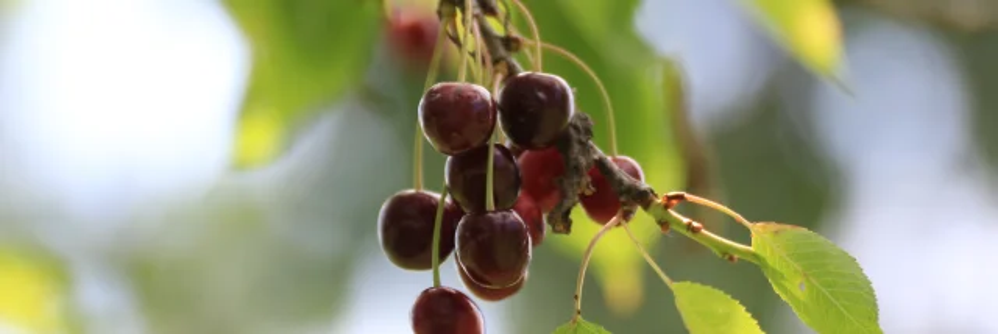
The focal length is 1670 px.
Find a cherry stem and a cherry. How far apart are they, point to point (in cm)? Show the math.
Cherry stem: pixel (426, 88), depth ≈ 40.0 cm
Cherry: pixel (415, 228), depth ≈ 41.0 cm
Gap across the image ≈ 3.4 cm
Depth gap = 41.0 - 40.0 = 1.0 cm
Total distance = sqrt(gap across the image^2 + depth gap^2) = sqrt(3.4^2 + 1.0^2) = 3.5 cm
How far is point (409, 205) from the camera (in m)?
0.413
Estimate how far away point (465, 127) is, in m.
0.369
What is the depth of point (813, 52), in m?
0.509
